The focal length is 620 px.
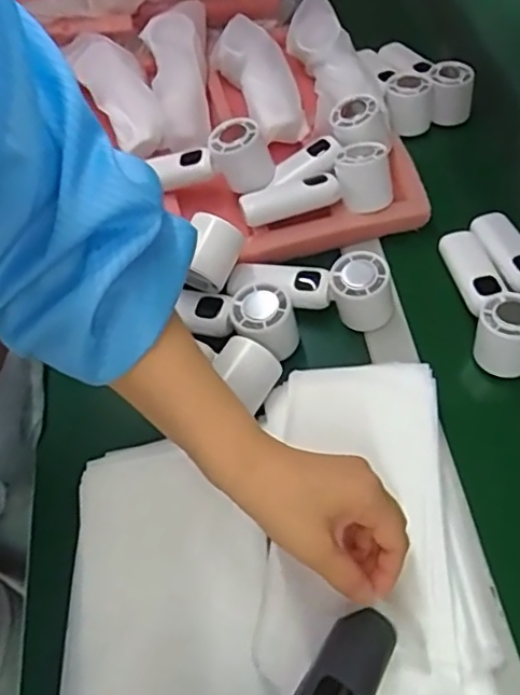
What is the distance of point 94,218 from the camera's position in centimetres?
34.1

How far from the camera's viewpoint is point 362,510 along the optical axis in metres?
0.39

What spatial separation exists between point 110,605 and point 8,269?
0.28 m

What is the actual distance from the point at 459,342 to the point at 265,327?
193mm

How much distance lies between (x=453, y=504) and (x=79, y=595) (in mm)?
291

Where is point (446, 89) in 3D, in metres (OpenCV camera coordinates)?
(0.220, -0.304, 0.693)

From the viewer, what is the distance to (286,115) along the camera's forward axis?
2.186 feet

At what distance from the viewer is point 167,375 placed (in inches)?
15.25

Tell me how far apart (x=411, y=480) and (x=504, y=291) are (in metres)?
0.19

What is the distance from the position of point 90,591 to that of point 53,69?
37.2 centimetres

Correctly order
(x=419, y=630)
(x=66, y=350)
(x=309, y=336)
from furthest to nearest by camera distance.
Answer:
(x=309, y=336)
(x=419, y=630)
(x=66, y=350)

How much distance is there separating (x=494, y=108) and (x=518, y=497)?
491 millimetres

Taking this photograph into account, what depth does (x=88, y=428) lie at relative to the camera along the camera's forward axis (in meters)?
0.56

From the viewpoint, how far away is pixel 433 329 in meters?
0.59

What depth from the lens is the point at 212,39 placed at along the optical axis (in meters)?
0.78

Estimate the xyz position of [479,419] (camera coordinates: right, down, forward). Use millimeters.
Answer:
(200, 64, 556)

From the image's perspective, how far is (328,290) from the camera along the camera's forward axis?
571mm

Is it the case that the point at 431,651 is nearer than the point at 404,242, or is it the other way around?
the point at 431,651

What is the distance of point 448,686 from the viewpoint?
16.24 inches

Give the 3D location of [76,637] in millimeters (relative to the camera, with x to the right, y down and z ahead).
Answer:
(-130, 207, 490)

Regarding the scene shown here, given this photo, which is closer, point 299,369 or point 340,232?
point 299,369

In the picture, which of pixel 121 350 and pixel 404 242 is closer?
pixel 121 350

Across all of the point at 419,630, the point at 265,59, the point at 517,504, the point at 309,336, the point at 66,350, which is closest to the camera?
the point at 66,350
